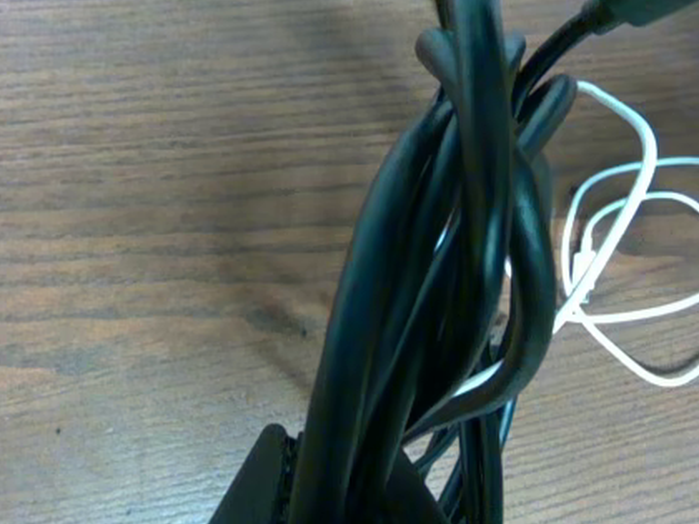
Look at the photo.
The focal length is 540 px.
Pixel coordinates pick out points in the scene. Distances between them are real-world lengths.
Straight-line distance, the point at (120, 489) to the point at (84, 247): 10.0 cm.
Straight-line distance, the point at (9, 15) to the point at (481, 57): 25.5 cm.
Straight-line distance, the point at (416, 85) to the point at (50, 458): 22.8 cm.
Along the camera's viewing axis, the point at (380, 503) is 6.8 cm out.
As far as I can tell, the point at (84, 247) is 22.3 cm from the camera.
